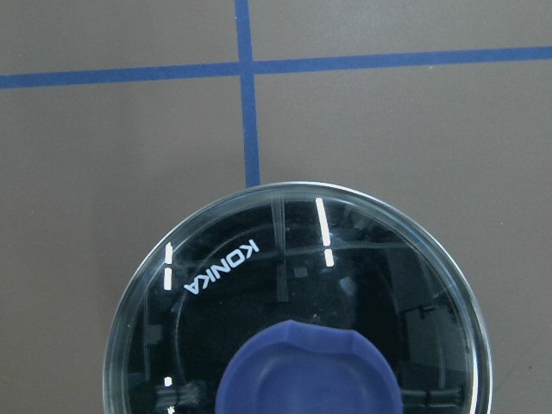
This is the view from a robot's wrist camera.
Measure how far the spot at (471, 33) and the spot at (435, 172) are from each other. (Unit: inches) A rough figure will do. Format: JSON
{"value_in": 4}
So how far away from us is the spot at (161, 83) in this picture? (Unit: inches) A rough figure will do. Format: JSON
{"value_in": 11}
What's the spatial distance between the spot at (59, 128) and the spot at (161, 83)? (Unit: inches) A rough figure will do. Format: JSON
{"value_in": 3}
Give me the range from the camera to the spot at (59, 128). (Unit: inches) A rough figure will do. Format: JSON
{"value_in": 11}
